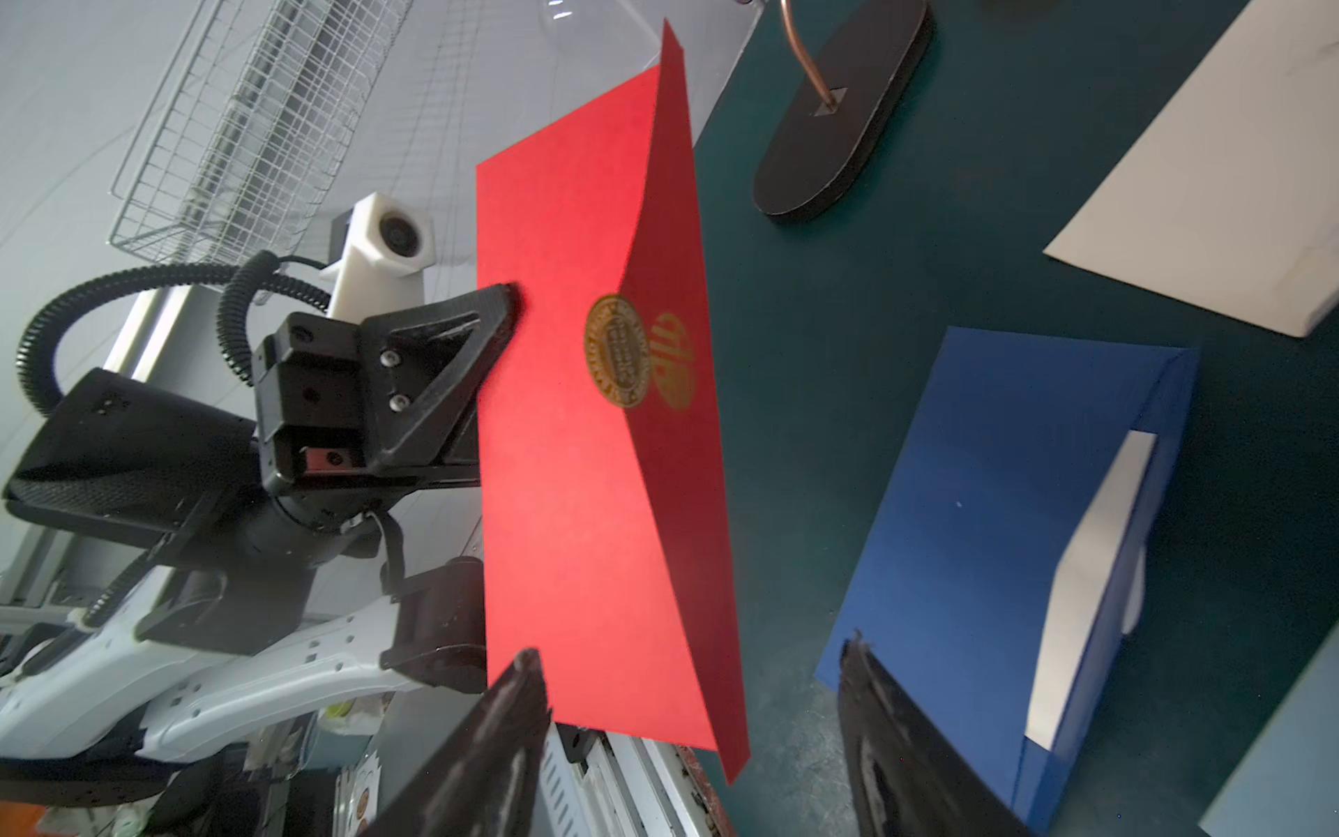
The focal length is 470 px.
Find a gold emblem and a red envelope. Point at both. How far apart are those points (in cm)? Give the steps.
Gold emblem: at (671, 350), depth ~ 14.5 cm
Red envelope: at (607, 533), depth ~ 15.2 cm
Offset across the image ~ 5.8 cm
Depth offset = 15.2 - 14.5 = 0.7 cm
Straight-line distance = sqrt(offset across the image**2 + depth offset**2) = sqrt(5.8**2 + 0.7**2) = 5.8 cm
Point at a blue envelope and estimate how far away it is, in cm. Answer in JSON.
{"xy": [1043, 437], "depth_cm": 24.1}
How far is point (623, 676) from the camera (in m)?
0.149
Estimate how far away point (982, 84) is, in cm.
34.4
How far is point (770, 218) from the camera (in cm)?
44.8
